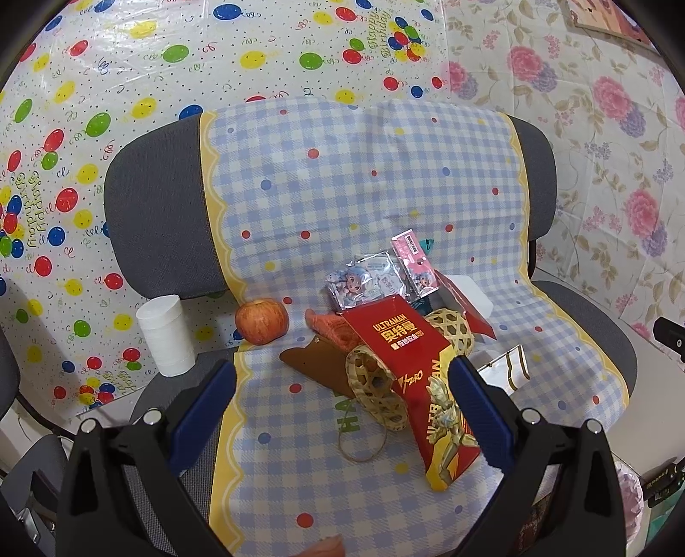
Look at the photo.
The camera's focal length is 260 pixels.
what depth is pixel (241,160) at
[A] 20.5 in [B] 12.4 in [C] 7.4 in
B

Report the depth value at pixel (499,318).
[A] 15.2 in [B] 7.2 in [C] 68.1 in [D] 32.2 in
A

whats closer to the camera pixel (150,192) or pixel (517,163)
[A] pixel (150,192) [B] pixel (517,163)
A

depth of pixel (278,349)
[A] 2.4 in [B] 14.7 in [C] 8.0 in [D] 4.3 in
B

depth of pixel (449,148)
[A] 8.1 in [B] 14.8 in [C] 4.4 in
B

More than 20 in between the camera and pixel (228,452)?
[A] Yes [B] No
B

